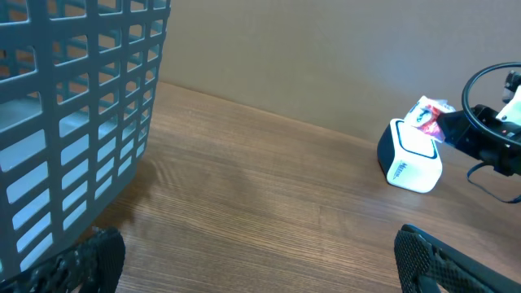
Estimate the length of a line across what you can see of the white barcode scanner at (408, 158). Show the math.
True size: about 12.0 cm
Edge pixels: (380, 141), (438, 177)
Apparent size = sqrt((438 - 380)^2 + (177 - 141)^2) = 68 px
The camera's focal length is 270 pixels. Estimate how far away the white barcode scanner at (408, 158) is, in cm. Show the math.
Distance = focal length * true size / apparent size = 270 * 12.0 / 68 = 47.6 cm
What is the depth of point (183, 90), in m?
0.600
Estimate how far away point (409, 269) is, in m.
0.085
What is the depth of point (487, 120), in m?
0.347
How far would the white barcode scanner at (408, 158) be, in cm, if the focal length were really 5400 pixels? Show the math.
Distance = focal length * true size / apparent size = 5400 * 12.0 / 68 = 952.9 cm
